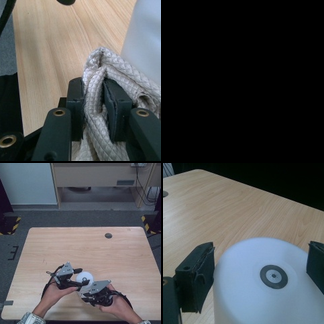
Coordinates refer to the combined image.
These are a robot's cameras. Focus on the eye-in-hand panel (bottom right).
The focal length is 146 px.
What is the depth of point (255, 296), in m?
0.087
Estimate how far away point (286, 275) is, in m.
0.102
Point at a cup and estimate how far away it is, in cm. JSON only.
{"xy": [270, 286], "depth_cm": 9.4}
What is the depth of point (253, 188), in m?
0.503
